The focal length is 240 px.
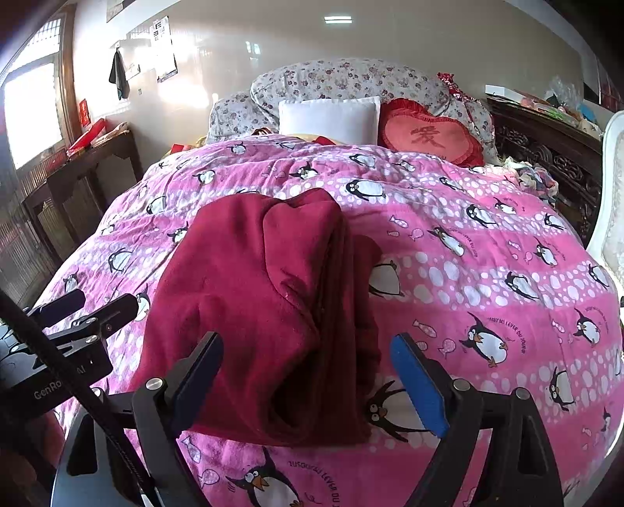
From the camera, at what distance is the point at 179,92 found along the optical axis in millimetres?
1098

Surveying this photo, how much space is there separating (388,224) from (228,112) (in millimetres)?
1032

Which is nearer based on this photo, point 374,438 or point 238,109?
point 374,438

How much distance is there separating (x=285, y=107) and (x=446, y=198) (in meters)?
0.816

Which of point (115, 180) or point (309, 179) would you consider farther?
point (115, 180)

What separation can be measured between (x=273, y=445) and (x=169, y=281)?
0.161 metres

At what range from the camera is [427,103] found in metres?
0.732

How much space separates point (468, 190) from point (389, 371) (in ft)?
1.340

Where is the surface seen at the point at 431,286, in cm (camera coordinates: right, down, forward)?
(12.7, 1.8, 22.1)

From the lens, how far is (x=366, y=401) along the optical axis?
6.04 inches

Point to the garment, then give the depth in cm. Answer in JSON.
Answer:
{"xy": [265, 308], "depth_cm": 15.0}

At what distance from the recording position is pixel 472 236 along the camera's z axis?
0.268 meters

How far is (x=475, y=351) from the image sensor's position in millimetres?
169

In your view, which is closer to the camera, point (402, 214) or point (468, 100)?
point (402, 214)

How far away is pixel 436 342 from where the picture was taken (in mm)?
181

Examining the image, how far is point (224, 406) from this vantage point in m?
0.124

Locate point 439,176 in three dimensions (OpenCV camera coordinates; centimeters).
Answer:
(26.8, -18.7, 40.8)

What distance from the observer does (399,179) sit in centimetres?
39.3
